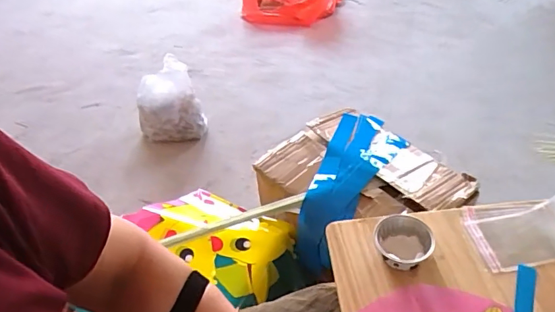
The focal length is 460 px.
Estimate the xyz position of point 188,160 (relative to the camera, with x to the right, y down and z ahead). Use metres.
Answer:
(-0.328, 0.016, 1.709)

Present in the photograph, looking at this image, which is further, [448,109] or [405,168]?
[448,109]

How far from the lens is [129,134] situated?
1867 mm

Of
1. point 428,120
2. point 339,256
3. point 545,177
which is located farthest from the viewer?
point 428,120

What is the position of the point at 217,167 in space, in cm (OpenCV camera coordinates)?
(-20.9, 4.0, 162.8)

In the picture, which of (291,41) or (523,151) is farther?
(291,41)

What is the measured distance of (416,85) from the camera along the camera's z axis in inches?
72.54

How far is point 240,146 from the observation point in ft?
5.644

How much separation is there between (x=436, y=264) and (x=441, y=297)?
2.12 inches

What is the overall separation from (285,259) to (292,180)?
0.186 metres

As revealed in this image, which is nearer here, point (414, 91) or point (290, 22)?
point (414, 91)

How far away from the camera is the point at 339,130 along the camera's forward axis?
46.84 inches

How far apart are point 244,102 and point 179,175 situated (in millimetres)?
475

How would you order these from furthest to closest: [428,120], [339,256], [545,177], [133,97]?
[133,97]
[428,120]
[545,177]
[339,256]

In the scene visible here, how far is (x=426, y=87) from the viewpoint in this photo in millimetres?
1833

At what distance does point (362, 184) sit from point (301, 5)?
159.8cm

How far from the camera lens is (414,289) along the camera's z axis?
0.644 metres

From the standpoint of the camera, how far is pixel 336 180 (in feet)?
3.390

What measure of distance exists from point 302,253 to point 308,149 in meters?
0.250

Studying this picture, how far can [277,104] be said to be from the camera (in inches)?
75.78

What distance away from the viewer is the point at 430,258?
677mm

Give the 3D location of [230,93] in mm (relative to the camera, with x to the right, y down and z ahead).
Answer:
(-206, -275, 2031)
